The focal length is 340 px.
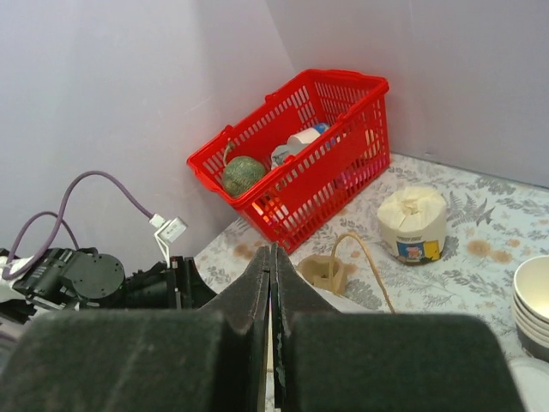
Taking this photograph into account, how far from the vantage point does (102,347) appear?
0.031 m

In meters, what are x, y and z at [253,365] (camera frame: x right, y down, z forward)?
(-0.004, 0.028, 0.061)

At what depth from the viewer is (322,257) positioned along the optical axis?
702 millimetres

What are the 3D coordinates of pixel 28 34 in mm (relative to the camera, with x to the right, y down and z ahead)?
(-476, -339, 645)

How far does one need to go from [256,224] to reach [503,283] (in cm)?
46.9

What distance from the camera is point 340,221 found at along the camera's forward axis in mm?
838

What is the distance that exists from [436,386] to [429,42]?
77.3 cm

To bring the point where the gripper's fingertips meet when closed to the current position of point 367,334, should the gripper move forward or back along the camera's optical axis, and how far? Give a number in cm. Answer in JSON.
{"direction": "back", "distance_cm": 11.7}

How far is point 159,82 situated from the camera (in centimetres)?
81.1

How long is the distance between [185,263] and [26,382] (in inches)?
17.50

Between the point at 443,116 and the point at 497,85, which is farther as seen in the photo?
the point at 443,116

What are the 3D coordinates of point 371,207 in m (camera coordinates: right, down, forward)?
(0.238, -0.006, 0.827)

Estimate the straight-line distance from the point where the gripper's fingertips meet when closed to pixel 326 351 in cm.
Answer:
11.5

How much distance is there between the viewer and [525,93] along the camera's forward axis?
59.1 cm

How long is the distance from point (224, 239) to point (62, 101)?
1.702 feet

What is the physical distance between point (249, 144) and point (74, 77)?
17.18 inches

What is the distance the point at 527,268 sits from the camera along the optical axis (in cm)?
41.3

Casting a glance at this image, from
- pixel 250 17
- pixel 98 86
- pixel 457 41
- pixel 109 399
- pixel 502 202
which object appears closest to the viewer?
pixel 109 399

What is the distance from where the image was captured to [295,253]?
828 millimetres

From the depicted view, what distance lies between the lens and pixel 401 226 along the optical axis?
0.607 metres

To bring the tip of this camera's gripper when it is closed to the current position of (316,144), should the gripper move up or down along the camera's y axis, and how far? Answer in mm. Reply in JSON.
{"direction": "up", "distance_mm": 152}

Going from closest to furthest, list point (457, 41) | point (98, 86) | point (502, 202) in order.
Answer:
point (457, 41), point (502, 202), point (98, 86)

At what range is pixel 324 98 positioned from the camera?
0.967 metres

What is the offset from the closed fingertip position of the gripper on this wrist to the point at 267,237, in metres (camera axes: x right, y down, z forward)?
(-0.016, 0.043, 0.611)

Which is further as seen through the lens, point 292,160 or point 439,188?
point 439,188

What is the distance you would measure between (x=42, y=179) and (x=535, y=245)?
0.999m

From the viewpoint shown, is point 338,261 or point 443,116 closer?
point 338,261
